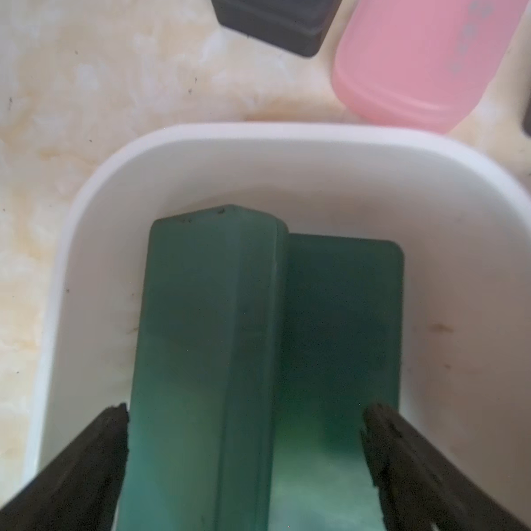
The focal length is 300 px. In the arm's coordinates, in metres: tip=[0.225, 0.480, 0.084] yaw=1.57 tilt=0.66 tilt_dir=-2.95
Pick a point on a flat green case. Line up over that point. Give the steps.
Flat green case: at (339, 321)
Spot straight below the gripper: (269, 388)
Error right in the image ≈ 0.031 m
Error up in the image ≈ 0.032 m
Image right, in the arm's axes = (cos(yaw), sin(yaw)) = (cos(1.57), sin(1.57)) = (0.001, 1.000)
Image up, in the arm's axes = (-sin(yaw), cos(yaw)) = (-1.000, 0.001)
Move = error right × image right + error up × image up = 0.031 × (0.001, 1.000) + 0.032 × (-1.000, 0.001) = (-0.032, 0.031) m
New position = tip + move = (0.225, 0.480) + (-0.032, 0.031) = (0.193, 0.511) m
Length of the move = √((-0.032)² + 0.031²) = 0.045 m
Lined up before moving (within 0.02 m)? 0.045 ≥ 0.02, so no
